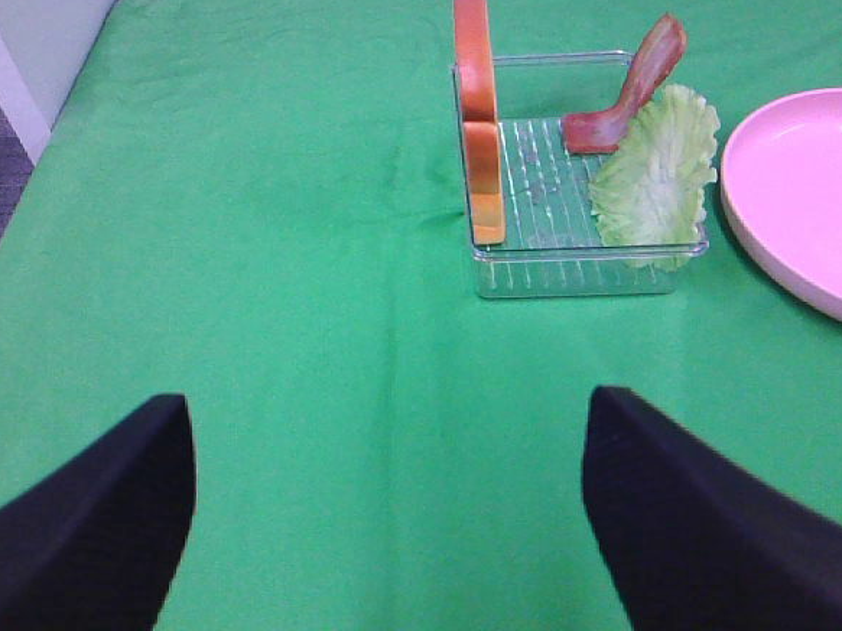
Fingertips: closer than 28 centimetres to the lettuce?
no
